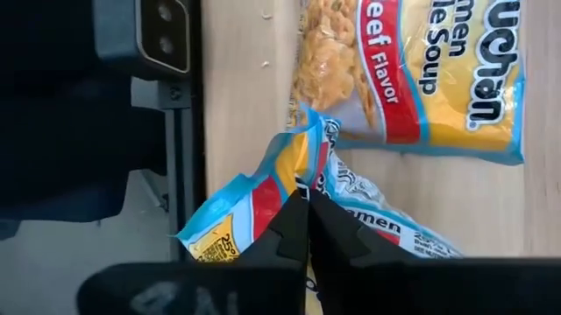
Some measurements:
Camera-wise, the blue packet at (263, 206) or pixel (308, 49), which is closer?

the blue packet at (263, 206)

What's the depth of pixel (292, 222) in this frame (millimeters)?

76 mm

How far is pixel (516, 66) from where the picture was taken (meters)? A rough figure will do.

0.12 m

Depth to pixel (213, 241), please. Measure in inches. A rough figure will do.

5 in

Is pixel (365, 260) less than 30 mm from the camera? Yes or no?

no

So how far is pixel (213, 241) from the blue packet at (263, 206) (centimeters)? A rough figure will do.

3 cm

